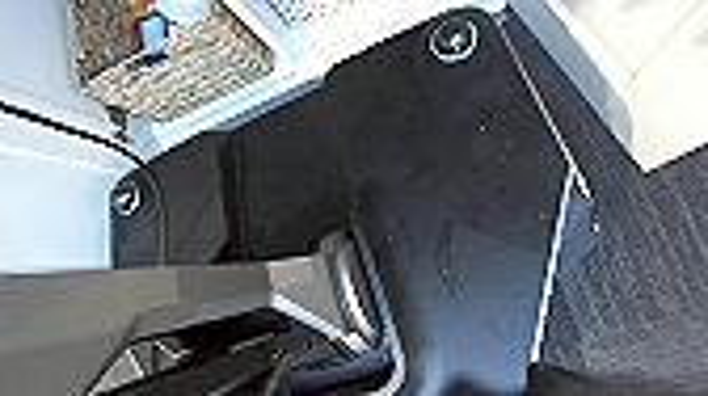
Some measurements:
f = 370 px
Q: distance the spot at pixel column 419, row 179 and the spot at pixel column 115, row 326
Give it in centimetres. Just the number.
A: 34.2
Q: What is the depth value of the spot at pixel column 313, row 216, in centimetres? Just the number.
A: 49.9
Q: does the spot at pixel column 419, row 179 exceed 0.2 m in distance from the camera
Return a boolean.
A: true
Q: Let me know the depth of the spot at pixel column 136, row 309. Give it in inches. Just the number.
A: 6.6
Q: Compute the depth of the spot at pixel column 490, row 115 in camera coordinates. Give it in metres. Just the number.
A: 0.419
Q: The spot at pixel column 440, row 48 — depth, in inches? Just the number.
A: 17.7
